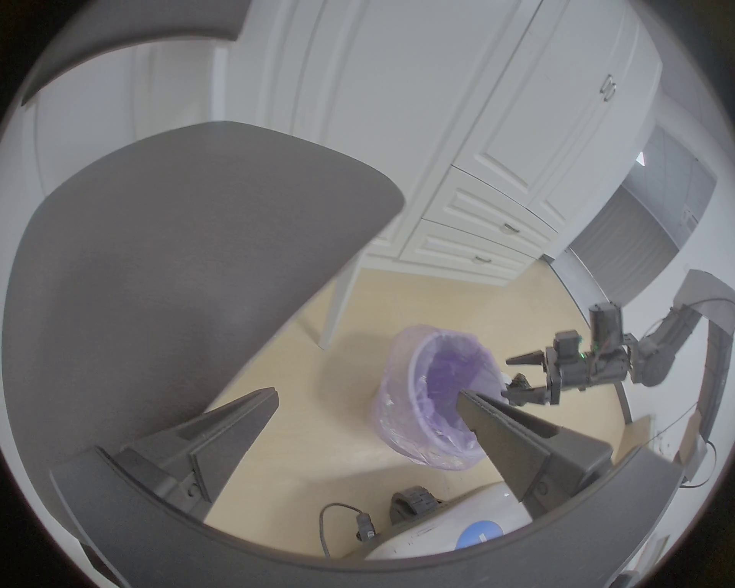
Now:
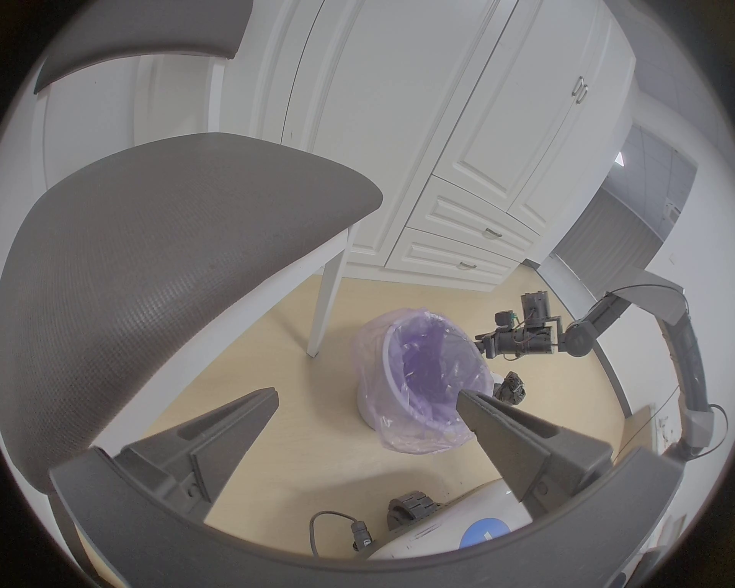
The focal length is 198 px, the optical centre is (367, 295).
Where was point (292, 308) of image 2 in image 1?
hidden
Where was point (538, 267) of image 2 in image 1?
[552, 261]
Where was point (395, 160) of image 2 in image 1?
[414, 150]
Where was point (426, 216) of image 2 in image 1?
[444, 208]
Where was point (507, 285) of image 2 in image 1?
[521, 280]
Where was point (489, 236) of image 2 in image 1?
[506, 231]
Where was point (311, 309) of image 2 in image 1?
[323, 300]
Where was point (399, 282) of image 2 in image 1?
[412, 273]
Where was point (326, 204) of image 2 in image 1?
[347, 221]
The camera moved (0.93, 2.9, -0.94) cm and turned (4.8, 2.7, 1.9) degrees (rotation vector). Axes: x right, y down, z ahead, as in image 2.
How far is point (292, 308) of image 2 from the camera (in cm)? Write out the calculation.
In image 1: hidden, so can't triangulate
Depth ≈ 57.8 cm
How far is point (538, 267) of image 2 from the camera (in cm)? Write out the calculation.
In image 1: (552, 261)
Lens distortion: too large to triangulate
Depth ≈ 199.0 cm
